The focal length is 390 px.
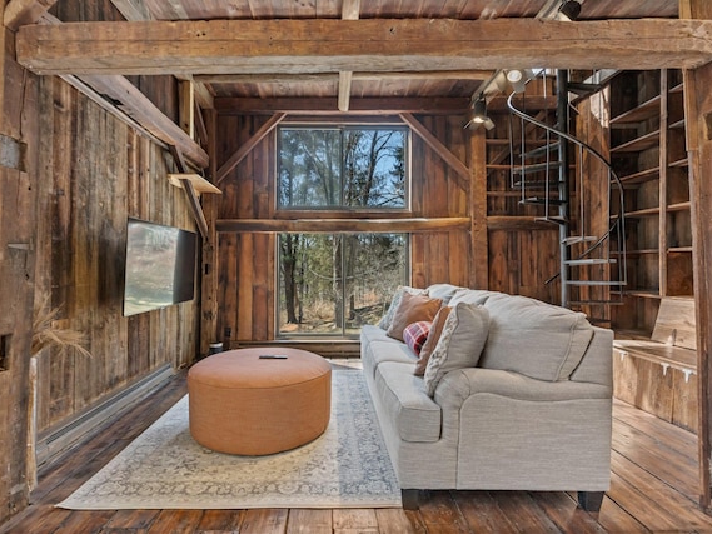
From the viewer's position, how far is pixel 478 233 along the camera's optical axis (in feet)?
16.0

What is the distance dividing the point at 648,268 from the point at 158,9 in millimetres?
5292

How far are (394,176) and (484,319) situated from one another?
339 centimetres

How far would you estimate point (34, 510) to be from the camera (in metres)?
1.74

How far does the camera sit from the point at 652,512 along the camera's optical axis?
188 cm

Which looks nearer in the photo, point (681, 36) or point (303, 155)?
point (681, 36)

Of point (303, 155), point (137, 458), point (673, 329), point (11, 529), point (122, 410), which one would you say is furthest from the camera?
point (303, 155)

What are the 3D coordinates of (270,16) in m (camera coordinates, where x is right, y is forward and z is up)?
(-0.70, 3.13, 2.04)

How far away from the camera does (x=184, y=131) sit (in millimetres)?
3932

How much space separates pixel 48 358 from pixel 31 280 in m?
0.65

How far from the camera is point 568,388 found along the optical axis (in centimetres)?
184

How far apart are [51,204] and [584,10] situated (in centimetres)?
422

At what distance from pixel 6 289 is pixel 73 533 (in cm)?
110

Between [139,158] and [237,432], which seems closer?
[237,432]

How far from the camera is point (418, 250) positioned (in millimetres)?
5014

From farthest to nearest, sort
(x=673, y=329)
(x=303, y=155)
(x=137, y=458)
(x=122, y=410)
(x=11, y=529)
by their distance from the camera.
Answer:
(x=303, y=155)
(x=673, y=329)
(x=122, y=410)
(x=137, y=458)
(x=11, y=529)

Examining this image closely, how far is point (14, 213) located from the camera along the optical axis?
66.6 inches

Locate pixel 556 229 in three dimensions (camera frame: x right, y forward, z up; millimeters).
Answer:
(2525, 5033, 474)

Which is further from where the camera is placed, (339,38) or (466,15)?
(466,15)

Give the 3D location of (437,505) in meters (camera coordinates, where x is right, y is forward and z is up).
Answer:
(0.39, 1.87, -1.14)

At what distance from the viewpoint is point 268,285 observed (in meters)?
4.90

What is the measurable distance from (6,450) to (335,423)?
5.90 ft

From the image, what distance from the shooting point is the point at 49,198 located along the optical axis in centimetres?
220
